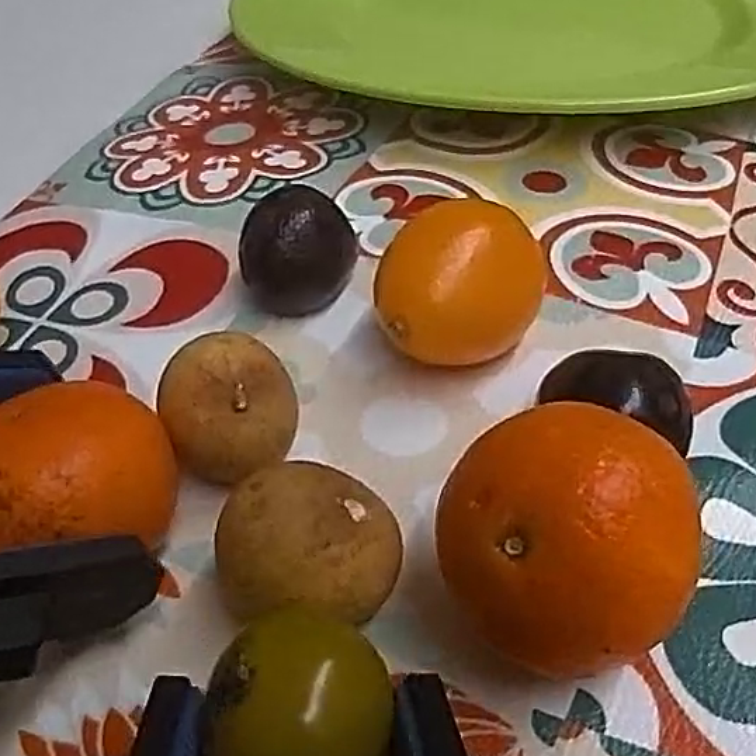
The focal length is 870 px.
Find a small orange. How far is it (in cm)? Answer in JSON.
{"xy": [465, 269], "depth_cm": 15.8}
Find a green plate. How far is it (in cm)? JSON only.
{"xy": [465, 2], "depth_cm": 28.8}
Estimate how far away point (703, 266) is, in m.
0.183
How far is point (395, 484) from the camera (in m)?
0.161
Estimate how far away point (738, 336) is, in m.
0.169
